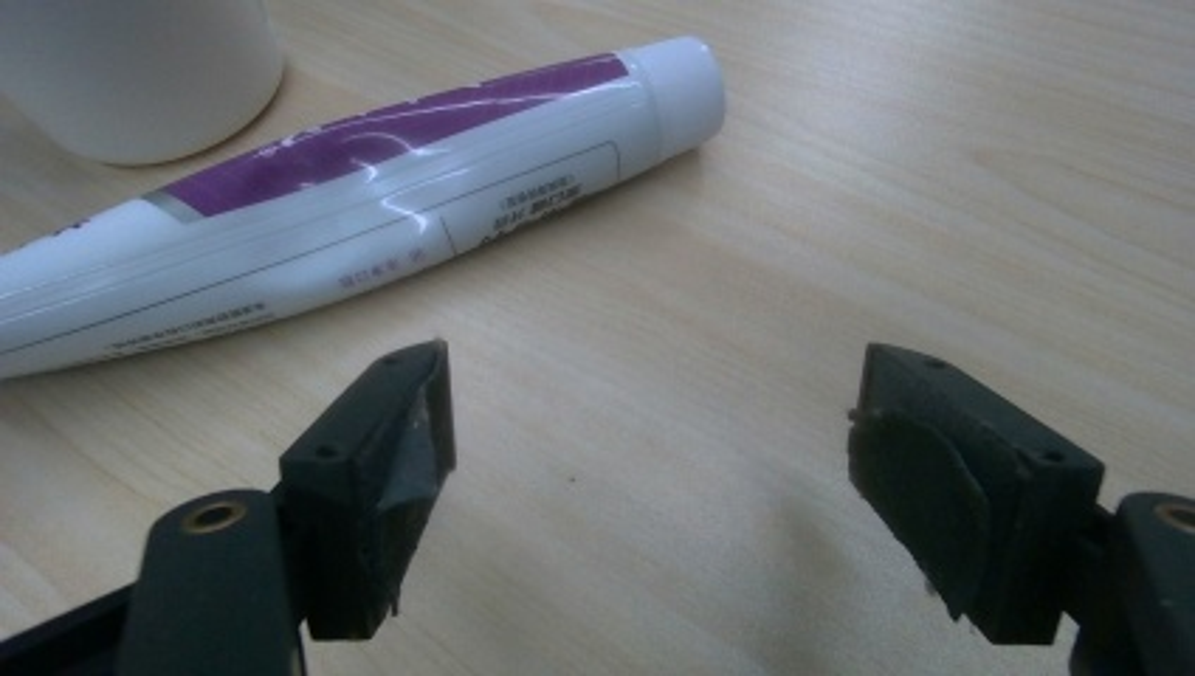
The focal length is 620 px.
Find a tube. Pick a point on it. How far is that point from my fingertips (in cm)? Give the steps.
Where the fingertips would meet: at (644, 373), depth ≈ 11.2 cm
Tube: at (353, 204), depth ≈ 13.4 cm
Ahead = object depth - fingertip depth = 13.4 - 11.2 = 2.2 cm
Right of the fingertips ≈ -6.2 cm
Down from the fingertips ≈ -3.6 cm
Distance = sqrt(ahead^2 + right^2 + down^2) = sqrt(2.2^2 + (-6.2)^2 + (-3.6)^2) = 7.5 cm
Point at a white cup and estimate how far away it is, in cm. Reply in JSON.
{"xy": [139, 77], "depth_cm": 15.4}
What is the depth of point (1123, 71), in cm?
18.4
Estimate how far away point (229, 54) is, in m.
0.167
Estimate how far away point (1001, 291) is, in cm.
14.6
